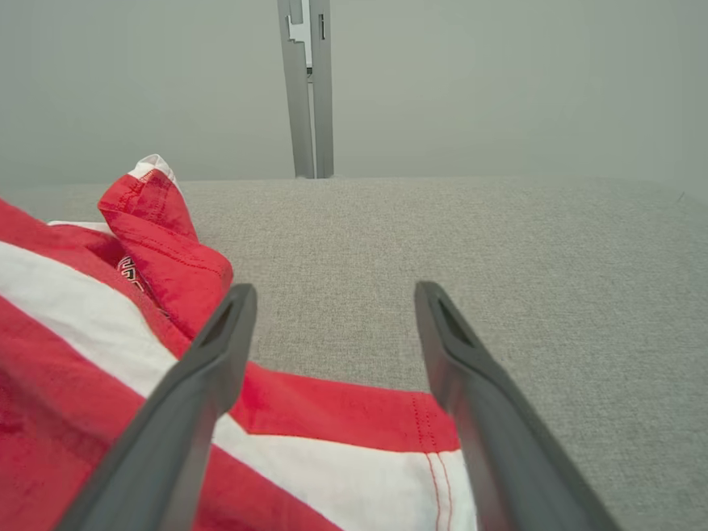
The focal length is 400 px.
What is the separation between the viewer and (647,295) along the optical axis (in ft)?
0.92

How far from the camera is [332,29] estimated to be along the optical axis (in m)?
0.61

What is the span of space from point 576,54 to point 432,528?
69.8cm

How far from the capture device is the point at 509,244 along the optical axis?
1.070ft

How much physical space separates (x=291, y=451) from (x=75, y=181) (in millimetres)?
811

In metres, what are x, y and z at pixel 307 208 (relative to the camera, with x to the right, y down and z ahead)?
(-0.044, -0.054, 0.374)

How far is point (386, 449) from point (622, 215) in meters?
0.33

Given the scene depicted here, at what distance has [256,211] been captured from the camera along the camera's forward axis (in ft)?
1.20

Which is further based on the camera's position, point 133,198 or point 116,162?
point 116,162

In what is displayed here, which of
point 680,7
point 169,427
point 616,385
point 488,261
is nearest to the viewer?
point 169,427

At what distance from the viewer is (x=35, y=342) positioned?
144 mm

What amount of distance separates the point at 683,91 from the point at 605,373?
650 millimetres

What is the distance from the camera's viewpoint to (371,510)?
6.19 inches

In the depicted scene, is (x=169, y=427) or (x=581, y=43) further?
(x=581, y=43)

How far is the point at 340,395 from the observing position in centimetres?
20.0

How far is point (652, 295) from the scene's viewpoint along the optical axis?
282 millimetres

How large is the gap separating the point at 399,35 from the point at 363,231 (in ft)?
1.42

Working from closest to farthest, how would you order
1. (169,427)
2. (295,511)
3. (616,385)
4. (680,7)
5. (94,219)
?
(169,427) < (295,511) < (616,385) < (94,219) < (680,7)

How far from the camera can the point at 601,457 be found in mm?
192

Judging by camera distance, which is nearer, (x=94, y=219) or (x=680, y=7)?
(x=94, y=219)

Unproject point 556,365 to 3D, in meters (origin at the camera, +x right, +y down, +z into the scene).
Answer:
(0.113, 0.056, 0.231)

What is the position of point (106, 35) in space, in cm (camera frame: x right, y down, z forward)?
(-39.5, -37.1, 59.3)

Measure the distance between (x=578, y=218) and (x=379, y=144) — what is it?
1.376 feet
